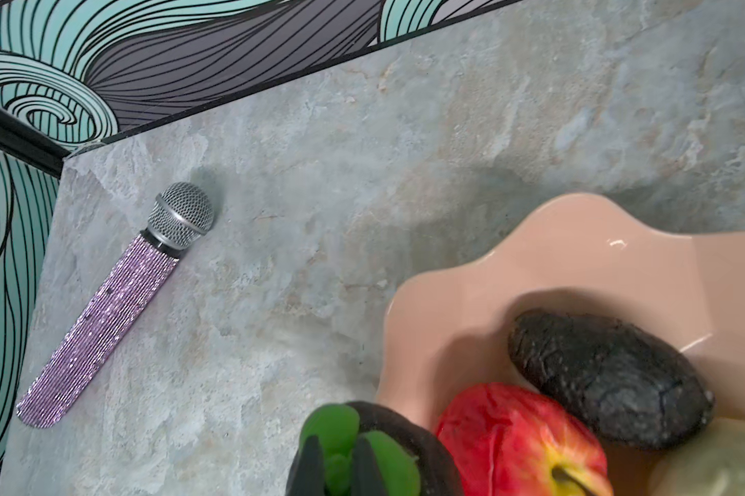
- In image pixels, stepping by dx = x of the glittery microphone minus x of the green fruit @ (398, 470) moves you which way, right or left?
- Left.
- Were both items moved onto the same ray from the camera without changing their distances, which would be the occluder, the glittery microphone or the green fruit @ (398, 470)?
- The green fruit.
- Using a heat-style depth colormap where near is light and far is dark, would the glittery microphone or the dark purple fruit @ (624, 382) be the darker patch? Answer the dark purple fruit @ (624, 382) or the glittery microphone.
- The glittery microphone.
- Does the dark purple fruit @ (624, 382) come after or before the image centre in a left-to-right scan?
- After.
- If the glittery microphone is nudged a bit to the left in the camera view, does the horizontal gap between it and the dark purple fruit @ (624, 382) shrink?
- No.
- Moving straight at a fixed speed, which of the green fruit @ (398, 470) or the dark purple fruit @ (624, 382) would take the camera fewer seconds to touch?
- The green fruit.
